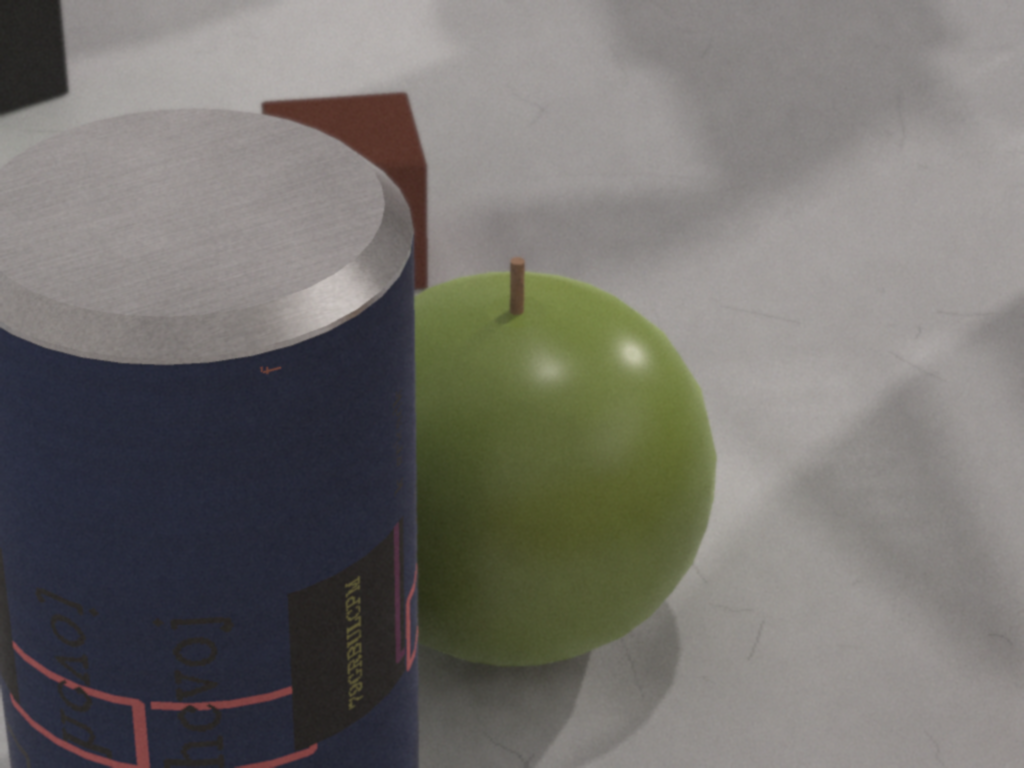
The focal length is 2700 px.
point (366,258) range from camera - 37.4 centimetres
farther item, point (330,702) vs point (958,204) - point (958,204)
proximity winner point (651,540) vs point (901,172) - point (651,540)
point (281,215) depth estimate - 38.2 centimetres
point (244,143) distance from lens - 39.9 centimetres
